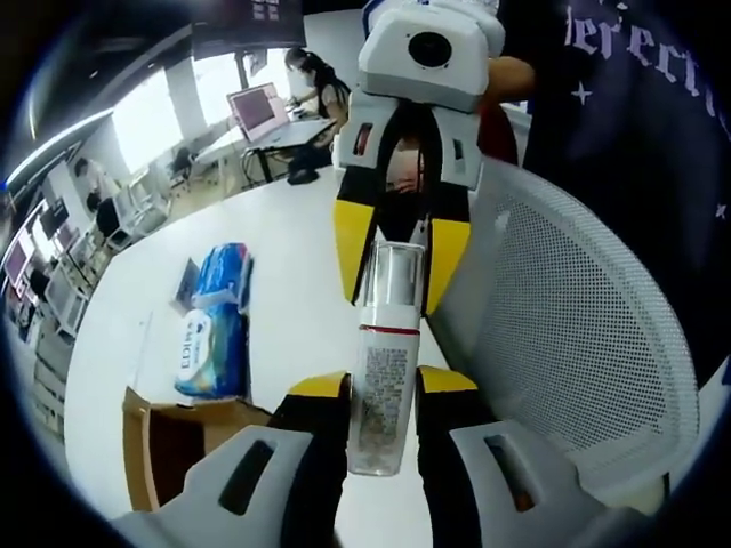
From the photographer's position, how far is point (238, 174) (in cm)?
205.5

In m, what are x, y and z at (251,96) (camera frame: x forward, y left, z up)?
(0.705, 0.498, 0.676)

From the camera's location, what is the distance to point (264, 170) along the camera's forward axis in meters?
1.001

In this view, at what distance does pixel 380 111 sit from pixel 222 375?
0.323 metres

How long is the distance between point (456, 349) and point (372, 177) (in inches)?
10.30

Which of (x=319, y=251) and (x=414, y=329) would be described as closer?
(x=414, y=329)

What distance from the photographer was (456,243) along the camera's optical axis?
0.376 ft

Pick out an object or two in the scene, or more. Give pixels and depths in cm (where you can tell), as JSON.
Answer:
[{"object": "white table", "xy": [286, 246], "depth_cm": 47.3}, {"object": "clear plastic bottle", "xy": [380, 365]}]

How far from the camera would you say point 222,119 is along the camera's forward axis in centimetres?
336.2

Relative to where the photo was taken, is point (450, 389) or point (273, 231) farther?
point (273, 231)

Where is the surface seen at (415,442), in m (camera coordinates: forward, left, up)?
(0.211, -0.044, -0.197)

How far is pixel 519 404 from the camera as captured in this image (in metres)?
0.197

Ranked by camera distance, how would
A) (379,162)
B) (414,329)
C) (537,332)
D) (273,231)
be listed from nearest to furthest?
(414,329)
(379,162)
(537,332)
(273,231)

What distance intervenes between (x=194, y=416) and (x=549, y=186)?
0.460m

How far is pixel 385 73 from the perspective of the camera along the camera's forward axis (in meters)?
0.103

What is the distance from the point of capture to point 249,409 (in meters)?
0.185

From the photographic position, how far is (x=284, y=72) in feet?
10.334

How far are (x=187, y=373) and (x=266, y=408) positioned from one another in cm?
11.5
